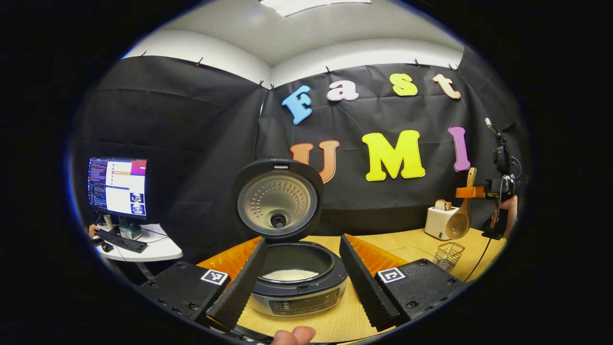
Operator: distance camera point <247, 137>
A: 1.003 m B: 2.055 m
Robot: A
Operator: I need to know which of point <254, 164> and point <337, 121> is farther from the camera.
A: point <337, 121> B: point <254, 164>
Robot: A
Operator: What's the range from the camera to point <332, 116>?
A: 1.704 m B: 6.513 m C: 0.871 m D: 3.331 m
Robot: C
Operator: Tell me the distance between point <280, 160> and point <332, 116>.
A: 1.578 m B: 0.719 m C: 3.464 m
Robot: B
